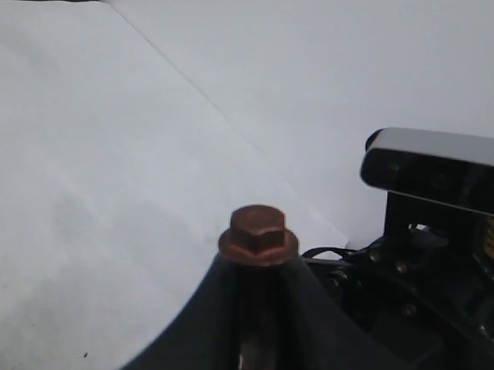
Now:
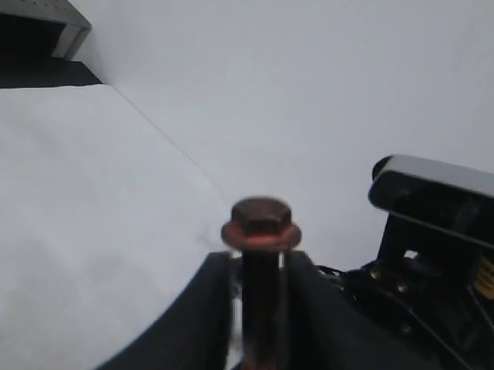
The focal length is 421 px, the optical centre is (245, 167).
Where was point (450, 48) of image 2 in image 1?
out of view
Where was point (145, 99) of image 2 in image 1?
[147, 19]
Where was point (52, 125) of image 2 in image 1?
[43, 43]
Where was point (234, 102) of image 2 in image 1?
[248, 23]
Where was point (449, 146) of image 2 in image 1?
[492, 73]
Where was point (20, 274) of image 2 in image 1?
[13, 204]
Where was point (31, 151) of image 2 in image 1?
[21, 71]
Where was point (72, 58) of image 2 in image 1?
out of view
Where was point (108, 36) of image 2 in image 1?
out of view
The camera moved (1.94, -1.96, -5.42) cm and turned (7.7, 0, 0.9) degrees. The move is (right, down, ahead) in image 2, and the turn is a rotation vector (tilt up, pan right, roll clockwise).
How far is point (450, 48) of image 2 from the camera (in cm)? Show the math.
Same point in image 1: out of view, so can't triangulate
Depth ≈ 55.5 cm
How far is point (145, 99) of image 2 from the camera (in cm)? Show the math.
Same point in image 1: (147, 19)
Lens distortion: small
Without the rotation = (147, 19) rotated by (-7.7, 0, -0.9) degrees = (149, 82)
Shift in y = 82 − 99 = -17 px
Pixels from centre = 82 − 167 = -85 px
Depth = (focal length × move down − pixels from centre × move ahead) ÷ shift = (421 × (-1.96) − (-85) × (-5.42)) ÷ (-17) = (-825.16 − 460.7) ÷ (-17) = -1285.86 ÷ (-17) = 75.6 cm
